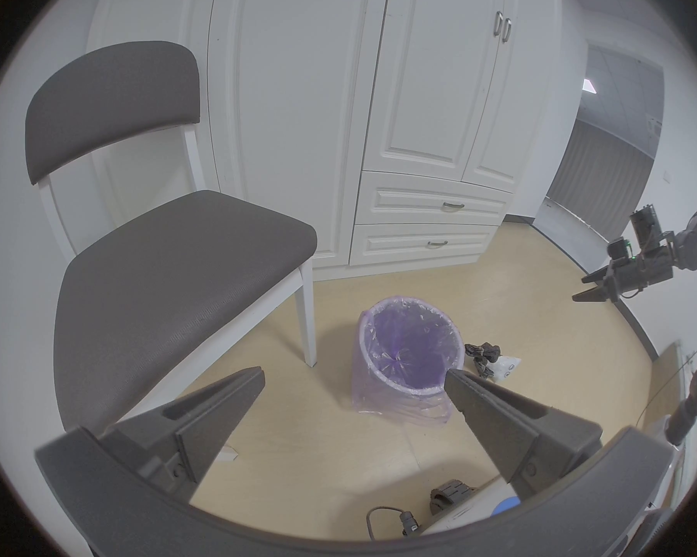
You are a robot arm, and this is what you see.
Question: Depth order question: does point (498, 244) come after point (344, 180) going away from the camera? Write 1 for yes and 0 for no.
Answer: 1

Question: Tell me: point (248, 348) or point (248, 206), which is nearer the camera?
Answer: point (248, 206)

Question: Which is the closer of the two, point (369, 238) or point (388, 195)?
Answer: point (388, 195)

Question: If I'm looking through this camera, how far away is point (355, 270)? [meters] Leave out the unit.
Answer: 0.828

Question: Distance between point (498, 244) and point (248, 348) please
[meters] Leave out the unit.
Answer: 1.697

